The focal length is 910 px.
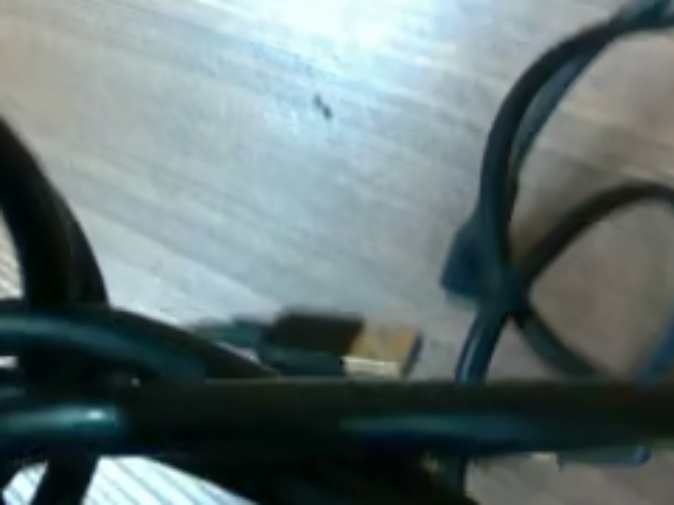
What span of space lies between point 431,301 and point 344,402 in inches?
8.05

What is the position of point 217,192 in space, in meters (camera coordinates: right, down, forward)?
(-0.043, -0.022, 0.326)

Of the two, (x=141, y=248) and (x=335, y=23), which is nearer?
(x=335, y=23)

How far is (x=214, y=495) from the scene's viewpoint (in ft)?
1.096

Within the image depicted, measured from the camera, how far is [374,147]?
297 millimetres

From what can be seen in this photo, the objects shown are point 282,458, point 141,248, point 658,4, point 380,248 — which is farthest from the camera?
point 141,248

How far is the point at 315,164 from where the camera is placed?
30.7 centimetres

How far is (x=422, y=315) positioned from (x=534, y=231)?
0.043m

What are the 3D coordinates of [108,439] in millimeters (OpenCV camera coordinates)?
(-22, 18, 87)

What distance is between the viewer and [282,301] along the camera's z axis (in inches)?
12.43

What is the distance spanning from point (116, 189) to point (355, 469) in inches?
10.92

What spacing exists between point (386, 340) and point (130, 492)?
0.127 meters

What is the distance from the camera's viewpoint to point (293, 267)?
31.3 cm

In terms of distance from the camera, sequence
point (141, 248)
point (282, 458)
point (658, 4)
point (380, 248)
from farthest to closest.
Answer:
point (141, 248), point (380, 248), point (658, 4), point (282, 458)

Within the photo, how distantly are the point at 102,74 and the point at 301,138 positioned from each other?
0.313 ft

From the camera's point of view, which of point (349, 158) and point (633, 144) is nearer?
point (633, 144)

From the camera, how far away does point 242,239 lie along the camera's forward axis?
322 mm

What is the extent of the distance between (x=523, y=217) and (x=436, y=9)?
0.224 feet

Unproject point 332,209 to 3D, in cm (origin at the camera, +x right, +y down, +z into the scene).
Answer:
(-0.3, -1.4, 30.5)

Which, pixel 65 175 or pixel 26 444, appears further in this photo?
pixel 65 175

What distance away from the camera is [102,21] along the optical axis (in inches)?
13.72

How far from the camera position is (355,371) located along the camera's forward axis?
30.2 centimetres

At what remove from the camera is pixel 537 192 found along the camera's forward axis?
0.275 metres
